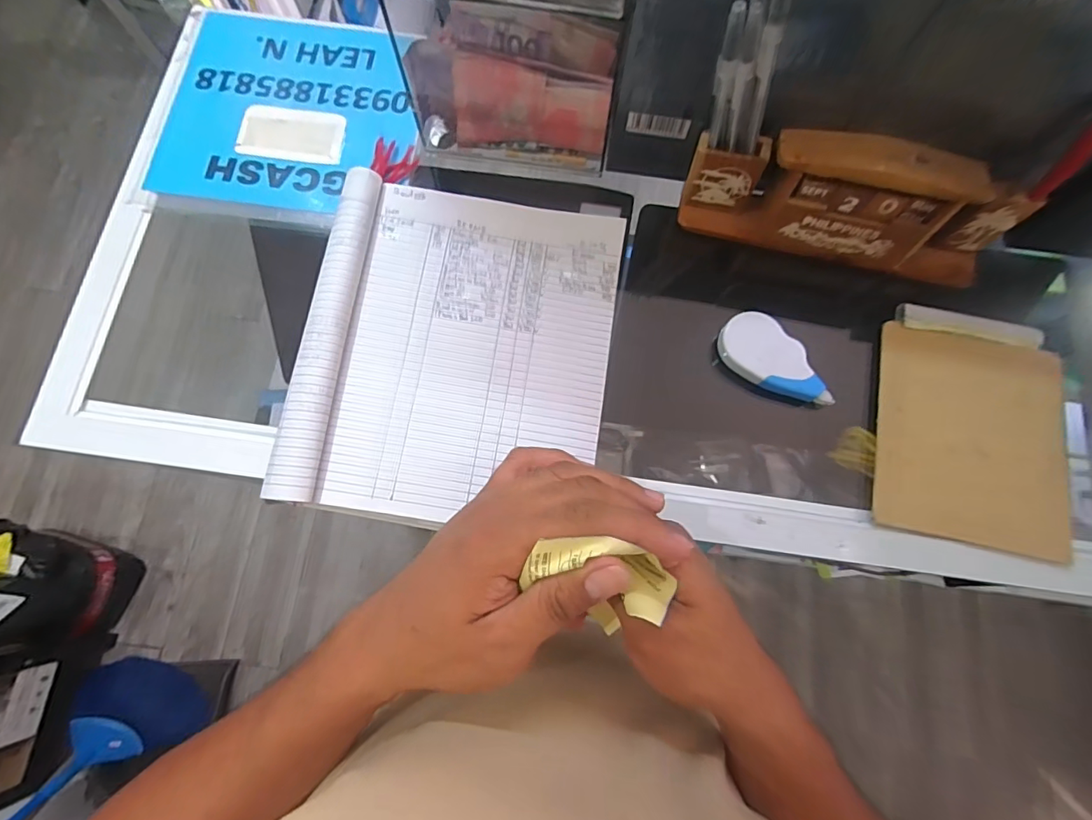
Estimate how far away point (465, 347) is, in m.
0.34
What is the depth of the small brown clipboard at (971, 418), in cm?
36.2
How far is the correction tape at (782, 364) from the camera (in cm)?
36.7
